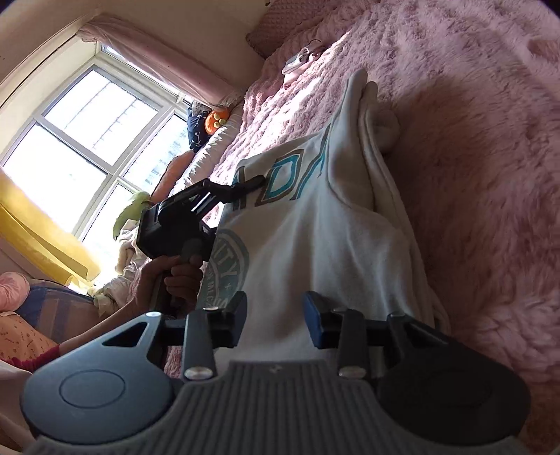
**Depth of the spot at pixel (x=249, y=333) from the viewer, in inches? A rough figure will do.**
About 7 inches

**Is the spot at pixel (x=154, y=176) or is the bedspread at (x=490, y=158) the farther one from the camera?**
The spot at pixel (x=154, y=176)

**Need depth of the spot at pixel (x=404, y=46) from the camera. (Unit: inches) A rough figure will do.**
About 11 inches

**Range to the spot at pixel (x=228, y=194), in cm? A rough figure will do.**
About 32 centimeters

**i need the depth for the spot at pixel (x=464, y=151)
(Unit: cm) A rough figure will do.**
About 13 centimeters

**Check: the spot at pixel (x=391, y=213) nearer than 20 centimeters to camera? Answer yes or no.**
Yes

